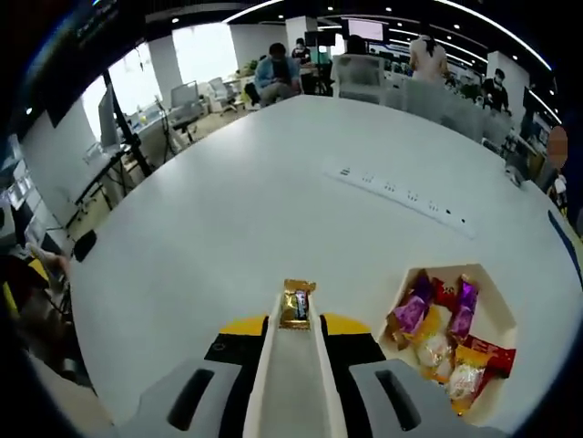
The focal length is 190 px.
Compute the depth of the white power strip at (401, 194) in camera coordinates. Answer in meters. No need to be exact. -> About 0.28 m
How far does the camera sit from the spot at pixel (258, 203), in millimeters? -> About 295 mm
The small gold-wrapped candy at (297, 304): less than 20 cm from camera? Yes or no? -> Yes
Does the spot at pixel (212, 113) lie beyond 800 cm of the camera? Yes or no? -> No
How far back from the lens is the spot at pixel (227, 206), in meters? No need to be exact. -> About 0.30 m
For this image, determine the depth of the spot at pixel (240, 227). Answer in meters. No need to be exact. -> About 0.27 m
